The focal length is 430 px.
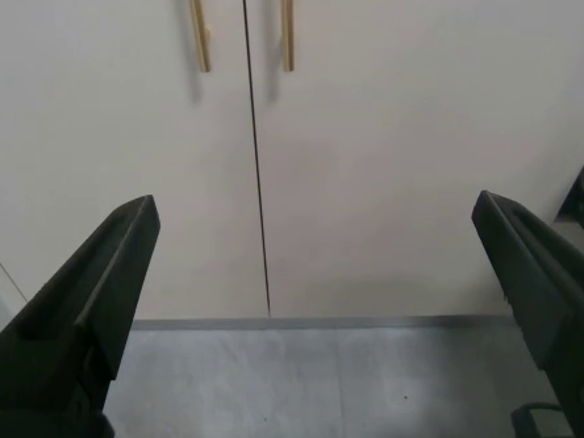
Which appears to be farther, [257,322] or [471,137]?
[257,322]

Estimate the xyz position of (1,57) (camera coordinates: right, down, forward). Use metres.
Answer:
(-0.285, -0.159, 0.413)

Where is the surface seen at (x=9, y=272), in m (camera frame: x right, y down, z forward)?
(-0.432, 0.083, 0.641)

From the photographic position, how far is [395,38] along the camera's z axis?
0.411 m

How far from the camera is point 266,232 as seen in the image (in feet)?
1.944

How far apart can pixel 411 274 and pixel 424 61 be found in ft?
1.123

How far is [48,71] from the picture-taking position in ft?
1.392

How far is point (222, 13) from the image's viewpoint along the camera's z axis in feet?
1.285

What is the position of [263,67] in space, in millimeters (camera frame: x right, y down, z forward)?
(-29, -150, 428)

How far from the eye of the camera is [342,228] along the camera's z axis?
1.932ft

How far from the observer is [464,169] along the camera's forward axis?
1.716 feet

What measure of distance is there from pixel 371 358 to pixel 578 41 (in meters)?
0.605

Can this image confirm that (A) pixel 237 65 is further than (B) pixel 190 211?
No

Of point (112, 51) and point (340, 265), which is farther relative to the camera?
point (340, 265)

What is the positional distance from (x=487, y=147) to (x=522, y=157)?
0.050 meters

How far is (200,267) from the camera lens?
64.1cm

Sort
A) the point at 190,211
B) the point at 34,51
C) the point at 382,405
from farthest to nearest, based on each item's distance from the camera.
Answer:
1. the point at 382,405
2. the point at 190,211
3. the point at 34,51

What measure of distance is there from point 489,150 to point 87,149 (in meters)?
0.469

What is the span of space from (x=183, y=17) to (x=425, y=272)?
48.7 centimetres

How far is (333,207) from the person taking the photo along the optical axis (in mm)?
563

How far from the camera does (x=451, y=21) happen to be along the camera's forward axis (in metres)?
0.403

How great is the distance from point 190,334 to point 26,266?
0.340 m

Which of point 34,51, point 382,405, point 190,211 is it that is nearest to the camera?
point 34,51
